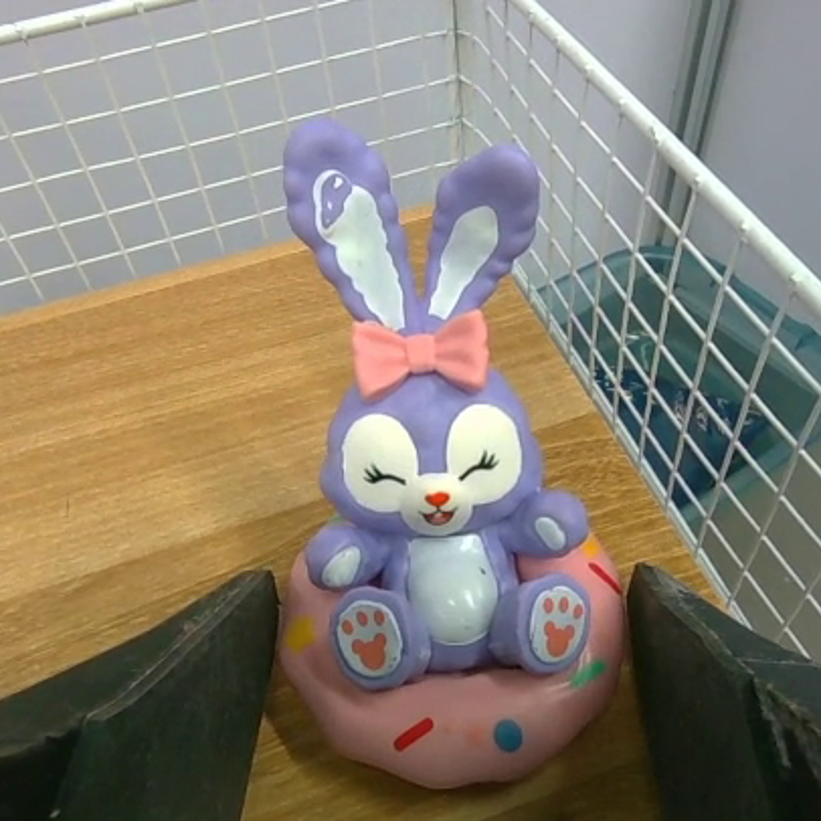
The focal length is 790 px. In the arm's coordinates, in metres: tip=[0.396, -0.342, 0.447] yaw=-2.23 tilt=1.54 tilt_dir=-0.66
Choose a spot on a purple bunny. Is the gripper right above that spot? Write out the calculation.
Purple bunny: pixel (429, 476)
Spot straight below the gripper: (448, 588)
Gap right in the image ≈ -0.001 m
Gap up in the image ≈ -0.001 m
Image right, in the arm's axes = (cos(yaw), sin(yaw)) = (cos(-2.23), sin(-2.23)) = (-0.612, -0.790)
Image up, in the arm's axes = (-sin(yaw), cos(yaw)) = (0.790, -0.612)
Move = gap right × image right + gap up × image up = -0.001 × (-0.612, -0.790) + (-0.001) × (0.790, -0.612) = (0.000, 0.001) m
New position = tip + move = (0.396, -0.342) + (0.000, 0.001) = (0.396, -0.341) m
Distance to move = √(0.000² + 0.001²) = 0.001 m
Lined up (within 0.02 m)? 0.001 < 0.02, so yes
